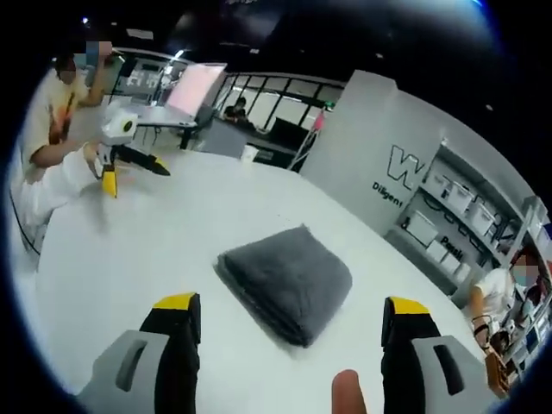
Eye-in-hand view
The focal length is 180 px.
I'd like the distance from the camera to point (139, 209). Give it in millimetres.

Somewhere near 281 millimetres.

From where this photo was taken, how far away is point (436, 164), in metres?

I'd say 1.796 metres.

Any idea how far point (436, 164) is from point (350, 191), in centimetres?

Roughly 142.9 centimetres in a straight line.

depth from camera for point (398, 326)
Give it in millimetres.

Point (398, 326) sits about 64 millimetres away.

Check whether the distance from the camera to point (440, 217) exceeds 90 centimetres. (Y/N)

Y

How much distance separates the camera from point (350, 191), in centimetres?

Looks like 266.9 centimetres.

